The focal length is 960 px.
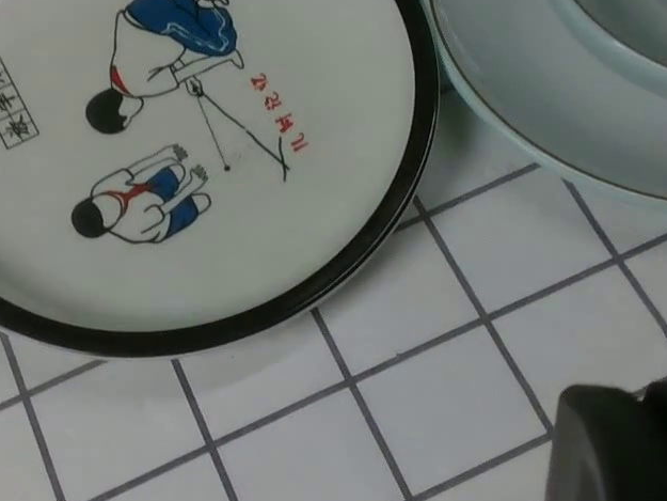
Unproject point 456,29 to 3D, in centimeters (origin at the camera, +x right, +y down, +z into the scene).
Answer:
(4.2, -7.6, 33.2)

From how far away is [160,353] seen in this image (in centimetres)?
28.5

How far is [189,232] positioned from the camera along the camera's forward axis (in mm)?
317

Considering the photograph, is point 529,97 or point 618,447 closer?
point 618,447

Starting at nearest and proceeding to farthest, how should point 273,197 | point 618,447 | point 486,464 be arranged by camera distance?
1. point 618,447
2. point 486,464
3. point 273,197

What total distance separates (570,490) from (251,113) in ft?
0.789

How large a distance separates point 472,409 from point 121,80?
0.165 metres

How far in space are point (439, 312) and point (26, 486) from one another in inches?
5.50

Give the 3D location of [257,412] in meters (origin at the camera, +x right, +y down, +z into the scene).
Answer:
(-0.024, 0.051, 0.301)

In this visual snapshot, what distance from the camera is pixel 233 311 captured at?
0.988 ft

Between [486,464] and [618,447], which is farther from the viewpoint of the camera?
[486,464]

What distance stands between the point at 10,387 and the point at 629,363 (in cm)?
19.4

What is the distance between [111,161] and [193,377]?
3.17 inches

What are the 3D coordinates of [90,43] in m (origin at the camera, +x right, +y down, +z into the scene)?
(-0.089, -0.076, 0.343)

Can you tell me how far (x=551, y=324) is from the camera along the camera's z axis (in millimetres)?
313

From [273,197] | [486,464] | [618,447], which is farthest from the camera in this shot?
[273,197]

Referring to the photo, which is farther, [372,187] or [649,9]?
[649,9]

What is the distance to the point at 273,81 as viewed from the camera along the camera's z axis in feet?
1.111

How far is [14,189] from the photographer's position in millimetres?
321

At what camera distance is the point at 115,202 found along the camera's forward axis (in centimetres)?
32.1

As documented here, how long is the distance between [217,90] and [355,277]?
0.275 ft

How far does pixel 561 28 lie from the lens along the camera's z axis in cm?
33.7

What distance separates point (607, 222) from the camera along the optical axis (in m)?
0.326
